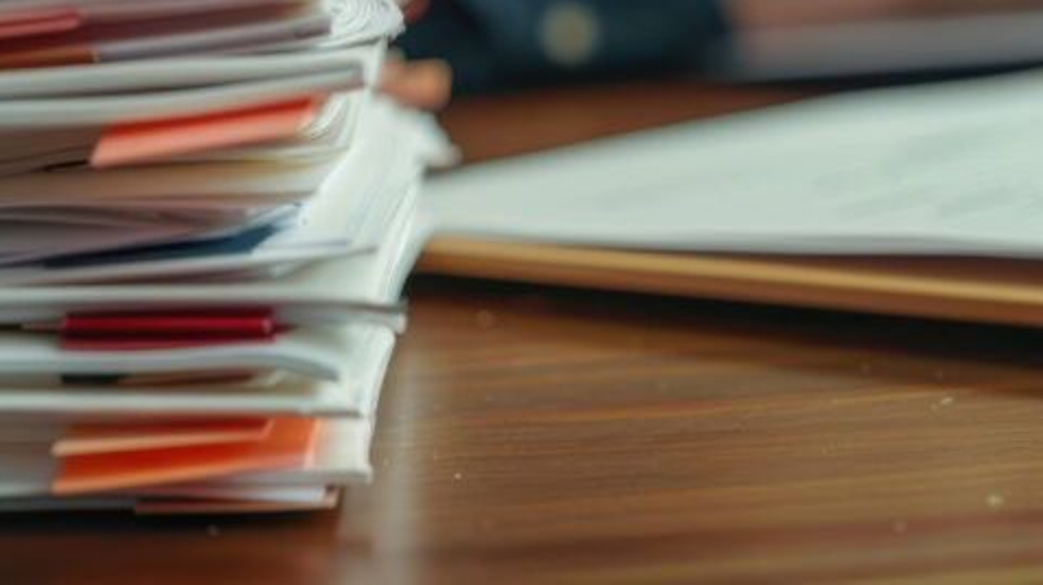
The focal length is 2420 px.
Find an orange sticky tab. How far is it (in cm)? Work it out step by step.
Position in the image: (191, 461)
Endpoints: (53, 485), (316, 441)
Size in pixels = √((316 - 53)² + (485 - 441)²) = 267 px
Real size ≈ 4.1 cm
Depth = focal length × real size / size in pixels = 2420 × 4.1 / 267 = 37.2 cm
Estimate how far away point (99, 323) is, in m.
0.38
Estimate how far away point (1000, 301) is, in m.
0.43
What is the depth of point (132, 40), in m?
0.38
